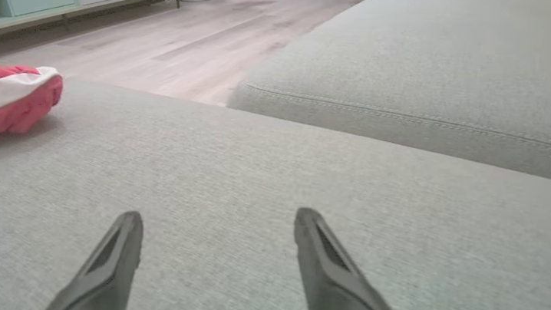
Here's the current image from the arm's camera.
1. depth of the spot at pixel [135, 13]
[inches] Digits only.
113.2
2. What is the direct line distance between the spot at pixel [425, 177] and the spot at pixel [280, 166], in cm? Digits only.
9.4
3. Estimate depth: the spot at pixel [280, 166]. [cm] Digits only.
26.4
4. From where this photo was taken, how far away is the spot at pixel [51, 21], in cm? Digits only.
240.2
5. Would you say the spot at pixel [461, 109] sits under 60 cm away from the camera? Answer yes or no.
Yes
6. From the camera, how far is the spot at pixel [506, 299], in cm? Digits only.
16.9
